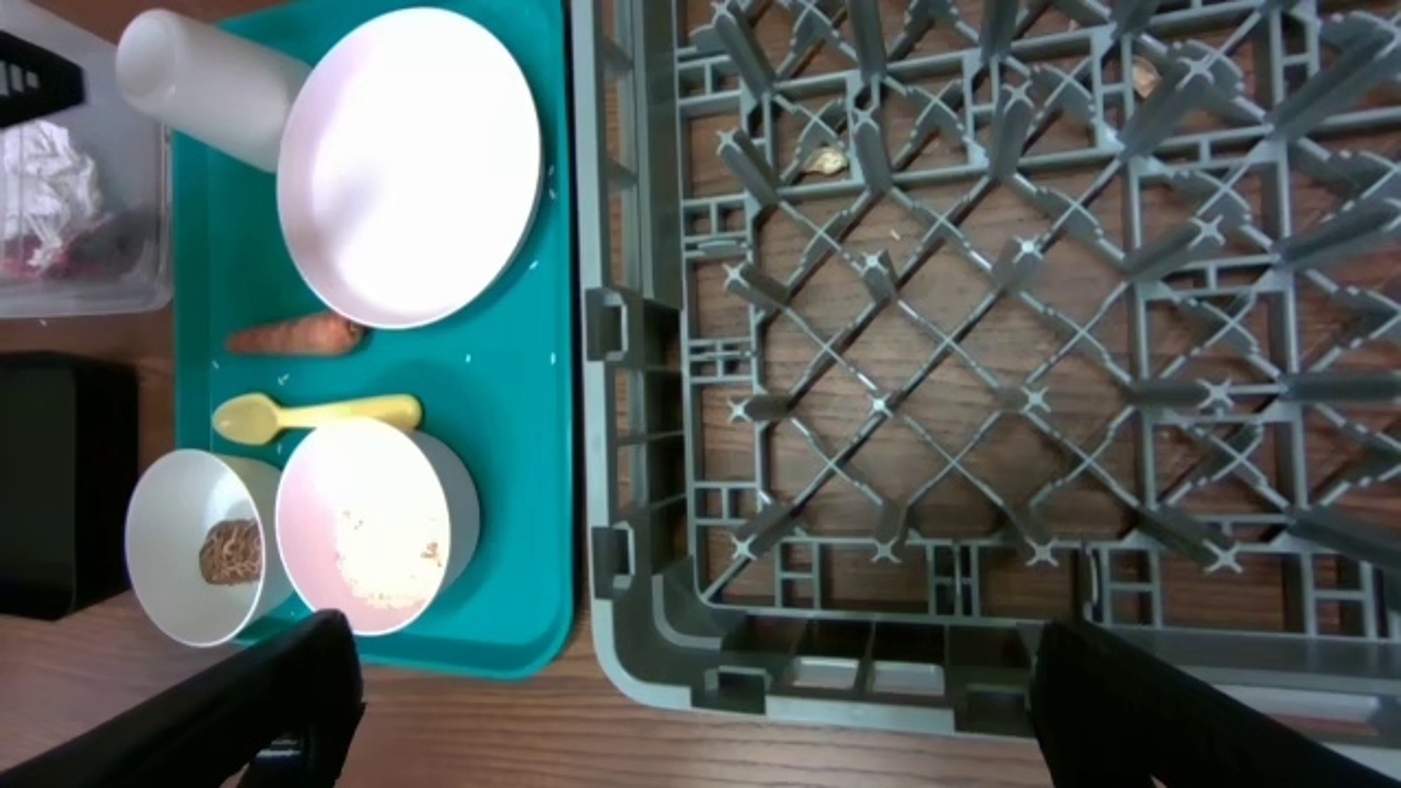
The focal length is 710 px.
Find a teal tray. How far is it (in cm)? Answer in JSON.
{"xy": [484, 364], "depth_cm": 41.4}
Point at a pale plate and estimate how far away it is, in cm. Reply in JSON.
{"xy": [410, 138], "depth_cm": 42.7}
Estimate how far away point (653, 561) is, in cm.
32.4
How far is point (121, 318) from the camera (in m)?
0.521
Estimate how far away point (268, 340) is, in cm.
44.2
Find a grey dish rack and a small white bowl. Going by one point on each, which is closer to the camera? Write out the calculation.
Grey dish rack: at (1209, 138), depth ≈ 29.1 cm
Small white bowl: at (202, 489), depth ≈ 45.5 cm
Compare the depths: 29.1 < 45.5
Answer: grey dish rack
